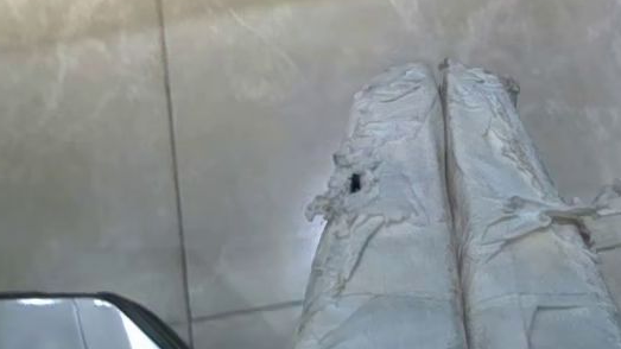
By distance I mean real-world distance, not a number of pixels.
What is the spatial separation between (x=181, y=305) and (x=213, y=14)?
326 mm

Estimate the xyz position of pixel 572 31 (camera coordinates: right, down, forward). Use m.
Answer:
(0.290, -0.158, 0.822)

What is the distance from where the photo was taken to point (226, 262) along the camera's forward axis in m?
0.807

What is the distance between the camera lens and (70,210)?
2.770 feet

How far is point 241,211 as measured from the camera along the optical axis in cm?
81.9

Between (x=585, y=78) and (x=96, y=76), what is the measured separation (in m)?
0.541

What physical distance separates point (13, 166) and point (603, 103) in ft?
2.103

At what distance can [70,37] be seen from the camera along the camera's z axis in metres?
0.900

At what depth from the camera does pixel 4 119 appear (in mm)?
883

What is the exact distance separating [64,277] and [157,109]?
20.0 centimetres

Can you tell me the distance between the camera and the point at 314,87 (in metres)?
0.844

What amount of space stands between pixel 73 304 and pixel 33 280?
0.971 feet

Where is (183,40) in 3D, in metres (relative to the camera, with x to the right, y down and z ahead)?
(-0.141, -0.152, 0.880)

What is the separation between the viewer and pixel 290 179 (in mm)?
821

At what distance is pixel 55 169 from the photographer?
859 mm

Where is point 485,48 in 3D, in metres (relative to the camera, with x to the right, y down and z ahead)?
(0.194, -0.139, 0.831)

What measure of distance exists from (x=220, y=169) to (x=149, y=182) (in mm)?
77

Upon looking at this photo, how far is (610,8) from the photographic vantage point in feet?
2.700
